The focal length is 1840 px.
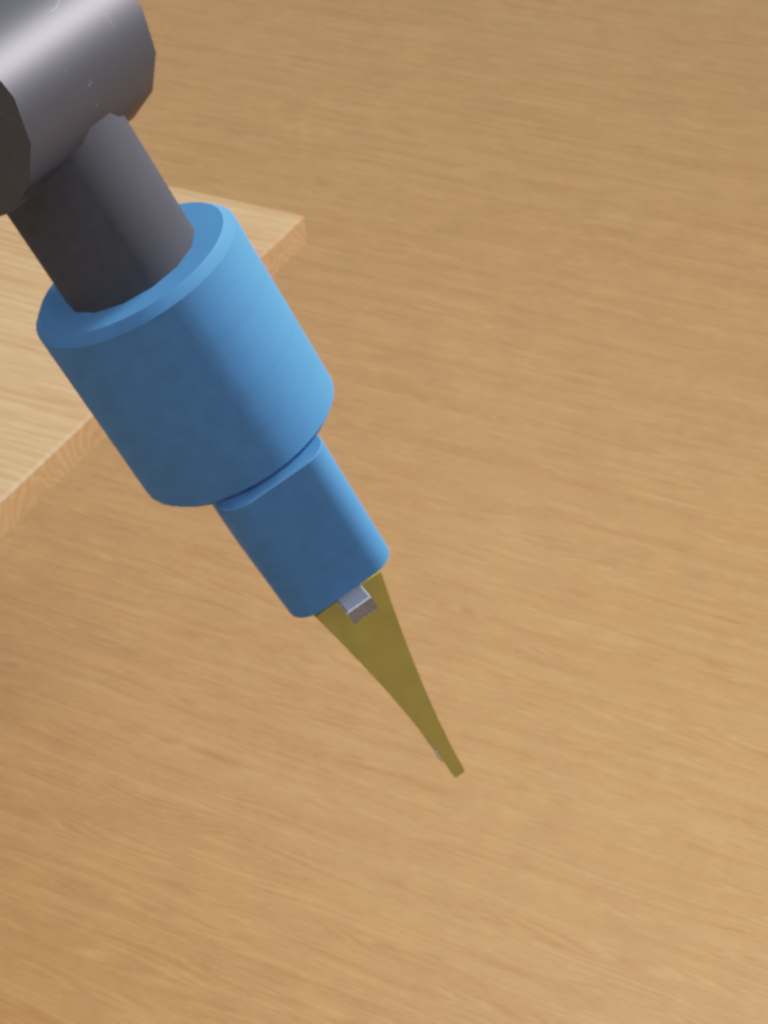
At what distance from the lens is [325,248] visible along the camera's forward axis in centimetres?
293.5

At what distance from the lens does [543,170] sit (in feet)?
10.237

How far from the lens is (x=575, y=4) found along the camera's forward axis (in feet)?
12.037

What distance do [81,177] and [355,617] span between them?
17.1cm

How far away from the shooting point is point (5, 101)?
50.5cm

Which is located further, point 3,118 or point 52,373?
point 52,373

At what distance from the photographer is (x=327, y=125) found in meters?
3.279

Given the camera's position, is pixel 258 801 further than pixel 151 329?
Yes

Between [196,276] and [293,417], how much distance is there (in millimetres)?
59

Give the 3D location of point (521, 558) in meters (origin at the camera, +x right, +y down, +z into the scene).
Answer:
(0.173, 0.058, 2.309)

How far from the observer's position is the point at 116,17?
0.540 m

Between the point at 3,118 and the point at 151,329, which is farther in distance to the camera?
the point at 151,329

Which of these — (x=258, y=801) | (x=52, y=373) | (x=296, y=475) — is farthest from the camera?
(x=258, y=801)

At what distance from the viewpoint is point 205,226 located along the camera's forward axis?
0.579m

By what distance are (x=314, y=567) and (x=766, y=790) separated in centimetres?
147.3

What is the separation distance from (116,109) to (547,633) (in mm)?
1692

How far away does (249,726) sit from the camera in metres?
2.088

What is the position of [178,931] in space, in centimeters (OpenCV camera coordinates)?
(-20.8, 42.5, 186.0)

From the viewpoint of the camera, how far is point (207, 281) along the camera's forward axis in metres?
0.558

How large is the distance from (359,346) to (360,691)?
73.3cm

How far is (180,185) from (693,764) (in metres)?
1.538

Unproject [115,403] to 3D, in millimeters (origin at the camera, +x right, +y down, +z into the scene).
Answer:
(-84, -34, 575)

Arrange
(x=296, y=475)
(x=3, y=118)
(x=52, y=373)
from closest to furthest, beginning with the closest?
(x=3, y=118) → (x=296, y=475) → (x=52, y=373)
